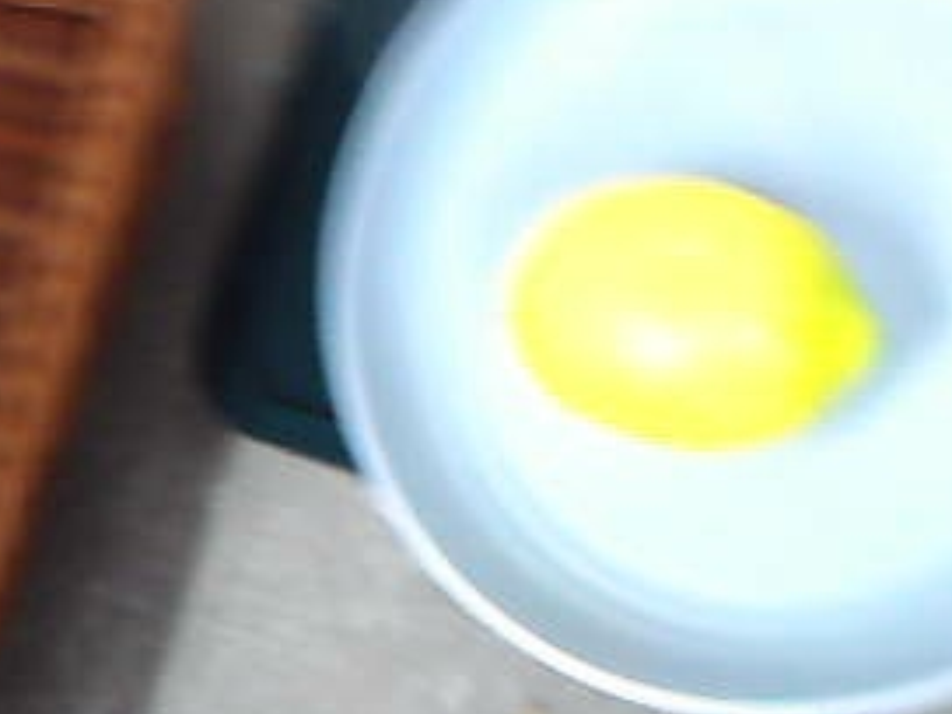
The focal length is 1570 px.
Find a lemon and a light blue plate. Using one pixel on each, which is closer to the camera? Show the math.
Lemon: at (684, 313), depth ≈ 30.8 cm
Light blue plate: at (894, 15), depth ≈ 35.9 cm
Depths: 30.8 < 35.9
Closer: lemon
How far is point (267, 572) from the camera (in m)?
0.389
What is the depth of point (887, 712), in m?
0.311
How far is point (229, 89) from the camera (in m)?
0.423
